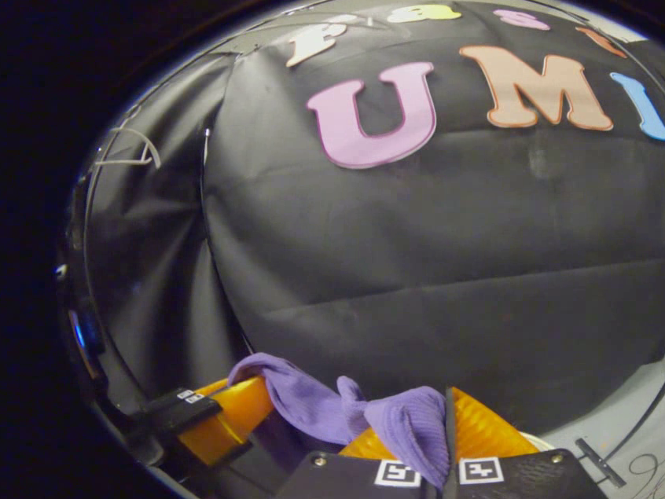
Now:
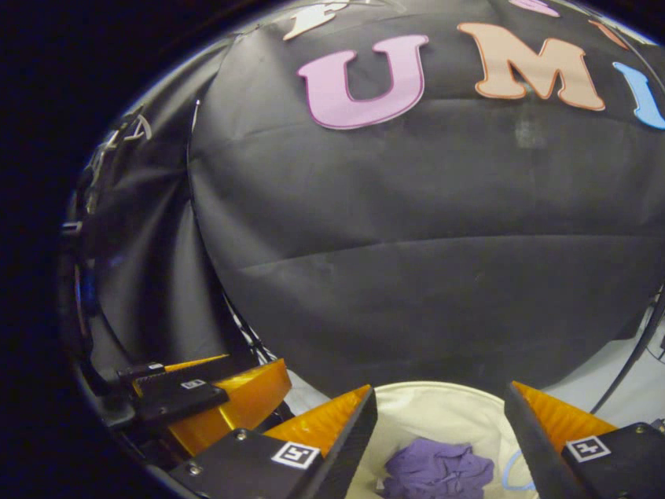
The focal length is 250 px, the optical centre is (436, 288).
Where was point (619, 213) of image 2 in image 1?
[640, 237]
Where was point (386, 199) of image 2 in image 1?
[408, 242]
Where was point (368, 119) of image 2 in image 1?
[383, 157]
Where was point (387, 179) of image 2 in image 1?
[407, 221]
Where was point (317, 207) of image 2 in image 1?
[338, 252]
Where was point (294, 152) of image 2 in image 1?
[310, 193]
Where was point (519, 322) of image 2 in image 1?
[550, 359]
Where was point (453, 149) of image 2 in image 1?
[472, 187]
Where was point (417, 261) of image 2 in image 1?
[443, 304]
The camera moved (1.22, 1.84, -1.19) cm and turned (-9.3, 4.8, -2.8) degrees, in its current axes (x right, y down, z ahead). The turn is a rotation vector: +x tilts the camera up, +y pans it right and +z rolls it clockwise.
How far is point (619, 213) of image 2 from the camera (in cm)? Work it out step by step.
Same point in image 1: (640, 237)
Lens distortion: too large to triangulate
Estimated depth ≈ 47.0 cm
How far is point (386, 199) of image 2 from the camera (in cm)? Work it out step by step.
Same point in image 1: (408, 242)
Lens distortion: too large to triangulate
Estimated depth ≈ 45.1 cm
